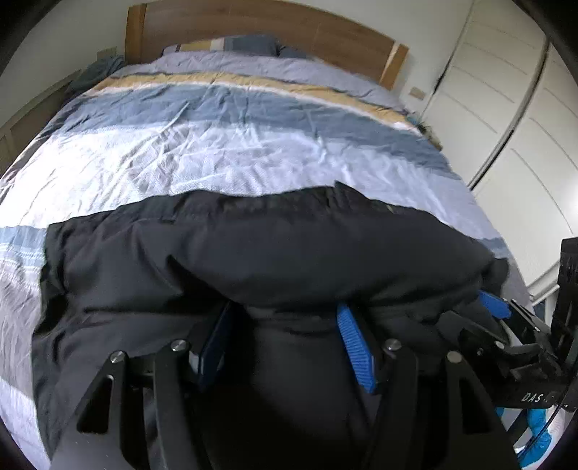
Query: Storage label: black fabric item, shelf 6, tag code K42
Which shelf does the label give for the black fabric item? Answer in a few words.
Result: Shelf 6
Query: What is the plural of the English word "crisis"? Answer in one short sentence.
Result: The plural of "crisis" is "crises".
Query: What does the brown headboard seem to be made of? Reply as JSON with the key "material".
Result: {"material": "wood"}
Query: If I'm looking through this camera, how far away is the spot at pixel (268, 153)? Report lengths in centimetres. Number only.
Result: 41
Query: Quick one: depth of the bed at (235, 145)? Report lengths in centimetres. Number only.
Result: 40
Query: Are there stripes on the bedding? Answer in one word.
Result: Yes
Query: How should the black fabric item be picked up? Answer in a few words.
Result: Pinch a fold and lift gently.
